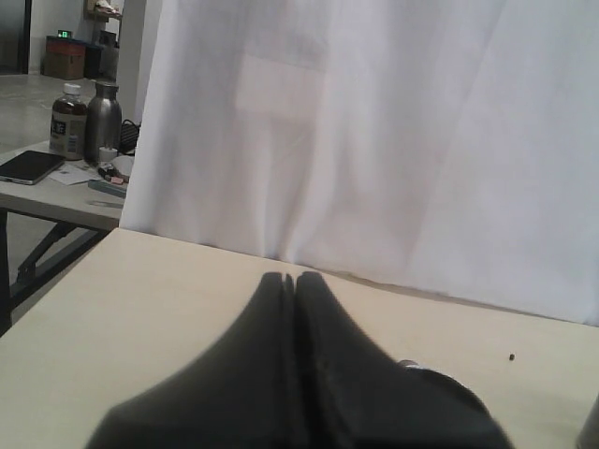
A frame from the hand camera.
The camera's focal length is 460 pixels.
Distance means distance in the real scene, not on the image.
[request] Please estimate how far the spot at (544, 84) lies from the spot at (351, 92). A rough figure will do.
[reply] about 27 cm
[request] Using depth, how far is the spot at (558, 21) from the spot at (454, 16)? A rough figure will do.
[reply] about 14 cm
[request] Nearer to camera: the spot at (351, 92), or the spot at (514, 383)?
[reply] the spot at (514, 383)
